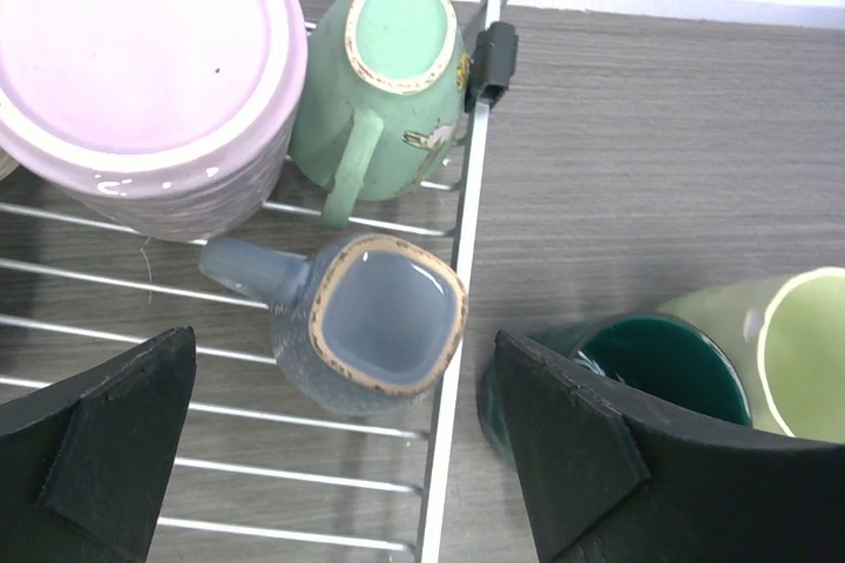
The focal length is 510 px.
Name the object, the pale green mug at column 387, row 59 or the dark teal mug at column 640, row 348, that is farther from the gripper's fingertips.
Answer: the dark teal mug
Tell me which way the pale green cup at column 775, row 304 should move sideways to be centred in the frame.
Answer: left
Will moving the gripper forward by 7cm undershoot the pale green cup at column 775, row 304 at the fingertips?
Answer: no
